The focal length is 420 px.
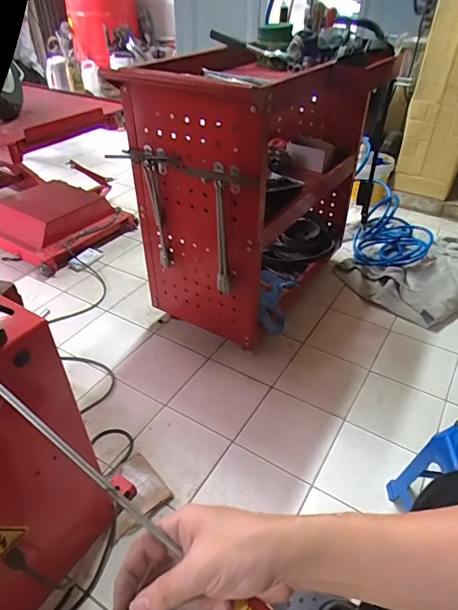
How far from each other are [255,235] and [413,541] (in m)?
0.760

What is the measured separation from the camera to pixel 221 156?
88.7 centimetres

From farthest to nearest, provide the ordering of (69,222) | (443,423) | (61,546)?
(69,222) > (443,423) > (61,546)

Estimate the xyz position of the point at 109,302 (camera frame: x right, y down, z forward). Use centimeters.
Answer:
(-41.8, -1.0, 147.7)

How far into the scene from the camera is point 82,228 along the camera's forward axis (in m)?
1.670

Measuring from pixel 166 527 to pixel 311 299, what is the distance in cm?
116.0

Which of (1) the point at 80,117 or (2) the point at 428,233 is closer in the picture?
(1) the point at 80,117

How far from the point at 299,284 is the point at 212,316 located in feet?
1.080

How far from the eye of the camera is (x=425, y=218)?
2.018m

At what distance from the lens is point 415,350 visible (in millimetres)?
1295

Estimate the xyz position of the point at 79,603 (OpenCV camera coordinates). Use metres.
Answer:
(-0.266, 0.531, 0.752)

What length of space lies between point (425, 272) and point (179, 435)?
108.8cm

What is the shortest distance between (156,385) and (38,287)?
0.694 meters

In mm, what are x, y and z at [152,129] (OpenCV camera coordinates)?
(-173, -396, 954)

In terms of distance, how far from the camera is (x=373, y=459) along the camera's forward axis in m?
0.971

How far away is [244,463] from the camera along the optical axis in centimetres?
96.8

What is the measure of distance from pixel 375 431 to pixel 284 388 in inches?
9.91

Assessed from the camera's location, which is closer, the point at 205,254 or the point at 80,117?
the point at 205,254

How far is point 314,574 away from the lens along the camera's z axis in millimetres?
277

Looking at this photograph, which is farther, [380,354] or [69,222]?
[69,222]

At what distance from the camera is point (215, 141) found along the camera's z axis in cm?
87.4

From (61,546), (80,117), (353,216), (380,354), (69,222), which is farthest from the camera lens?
(353,216)

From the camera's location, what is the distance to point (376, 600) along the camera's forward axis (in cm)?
28.5
